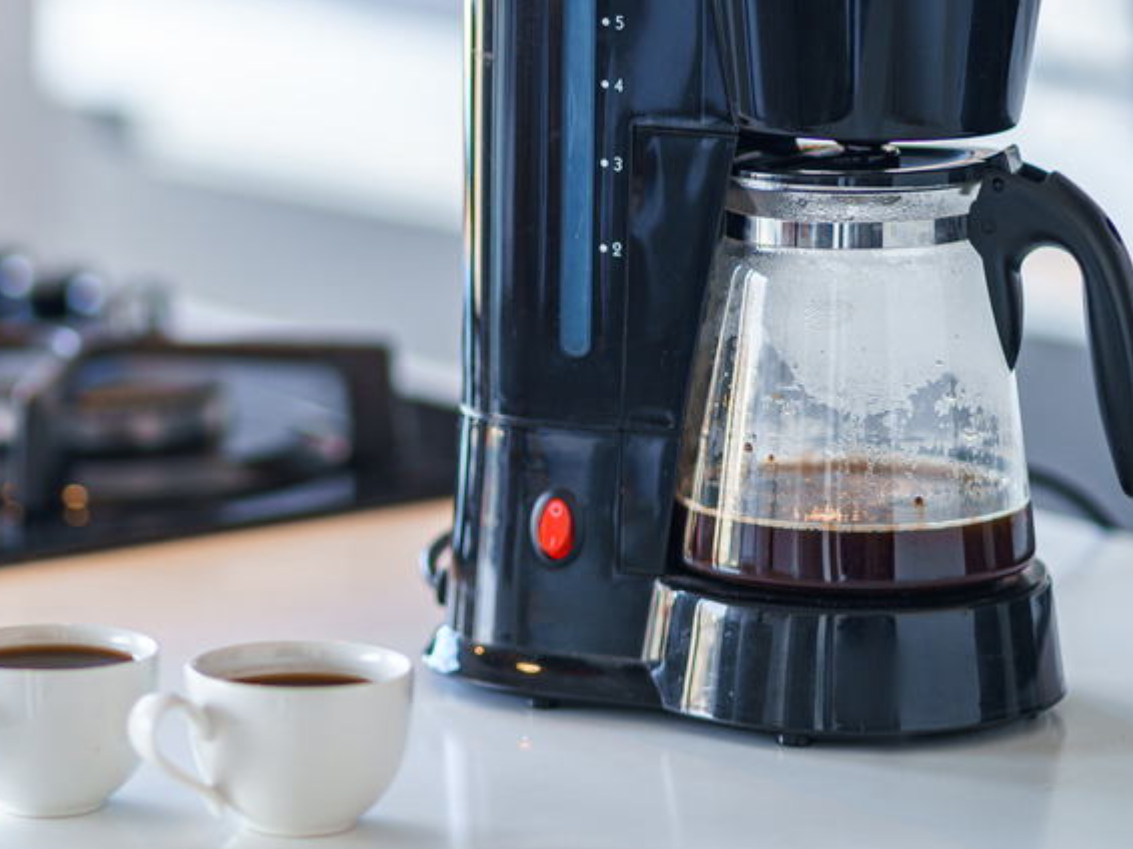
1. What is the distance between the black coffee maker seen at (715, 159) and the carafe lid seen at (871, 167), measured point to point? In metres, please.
Approx. 0.048 m.
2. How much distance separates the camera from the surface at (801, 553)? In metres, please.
Approx. 1.099 m.
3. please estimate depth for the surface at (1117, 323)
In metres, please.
Approx. 1.077 m.
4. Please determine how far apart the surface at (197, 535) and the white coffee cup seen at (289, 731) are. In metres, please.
Approx. 0.328 m.
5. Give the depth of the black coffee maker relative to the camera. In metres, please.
Approx. 1.116 m.
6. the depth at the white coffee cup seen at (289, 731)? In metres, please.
Approx. 1.001 m.
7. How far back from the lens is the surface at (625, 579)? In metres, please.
Approx. 1.137 m.
